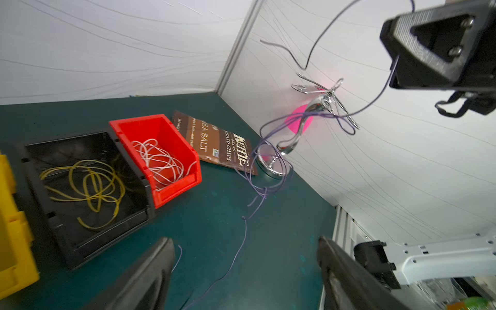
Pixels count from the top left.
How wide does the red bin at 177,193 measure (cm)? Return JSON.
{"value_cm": 11.8}
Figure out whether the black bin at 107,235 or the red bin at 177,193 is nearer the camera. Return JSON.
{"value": "black bin"}
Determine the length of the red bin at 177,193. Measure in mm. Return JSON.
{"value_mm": 185}
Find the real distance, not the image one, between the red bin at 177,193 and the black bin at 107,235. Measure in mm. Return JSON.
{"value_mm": 127}
